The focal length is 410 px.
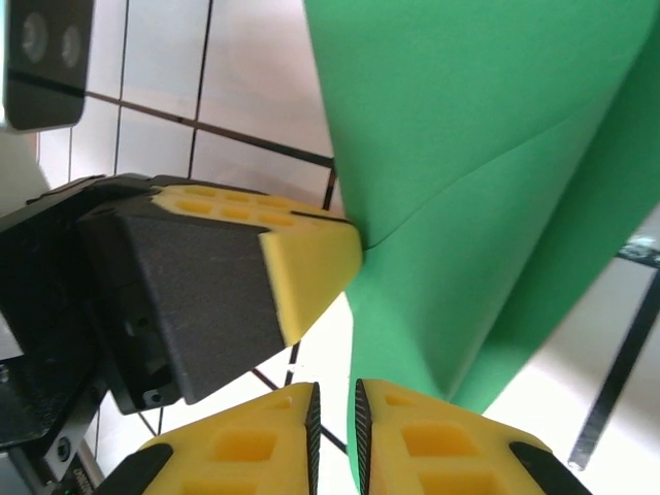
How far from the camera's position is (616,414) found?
95 mm

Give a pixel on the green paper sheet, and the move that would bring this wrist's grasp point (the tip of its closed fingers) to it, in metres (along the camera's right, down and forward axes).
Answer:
[485,155], offset (0.040, -0.061, 0.018)

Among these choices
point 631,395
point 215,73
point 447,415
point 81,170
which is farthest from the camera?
point 81,170

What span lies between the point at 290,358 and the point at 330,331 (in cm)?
2.8

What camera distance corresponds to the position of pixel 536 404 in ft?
0.35

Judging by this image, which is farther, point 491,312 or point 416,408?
point 491,312

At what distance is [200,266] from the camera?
102mm

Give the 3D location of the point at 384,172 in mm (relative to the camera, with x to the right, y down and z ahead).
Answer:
(18, -26, 134)

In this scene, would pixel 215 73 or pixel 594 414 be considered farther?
pixel 215 73

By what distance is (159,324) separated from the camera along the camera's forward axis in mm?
105

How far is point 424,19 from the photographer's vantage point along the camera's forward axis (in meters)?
0.12

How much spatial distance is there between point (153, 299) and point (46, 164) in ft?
1.27

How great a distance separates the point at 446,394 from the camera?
0.401 feet

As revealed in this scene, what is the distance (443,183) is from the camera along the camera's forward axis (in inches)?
4.71

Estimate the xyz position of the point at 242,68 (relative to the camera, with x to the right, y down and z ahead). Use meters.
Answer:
(-0.039, -0.082, 0.180)

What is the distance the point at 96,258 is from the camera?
4.04 inches

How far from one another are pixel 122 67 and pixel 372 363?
0.25m

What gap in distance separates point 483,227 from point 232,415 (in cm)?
8.1
